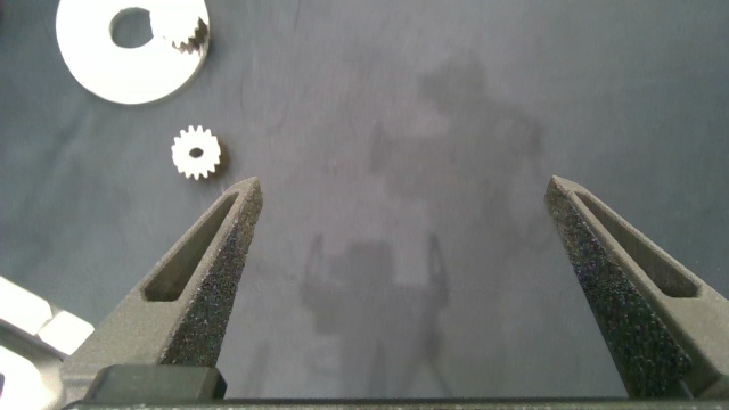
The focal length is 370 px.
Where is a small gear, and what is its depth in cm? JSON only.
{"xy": [196, 148], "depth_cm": 32.4}
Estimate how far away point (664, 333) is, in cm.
7.3
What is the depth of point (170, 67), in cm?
34.4
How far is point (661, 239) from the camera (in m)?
0.34
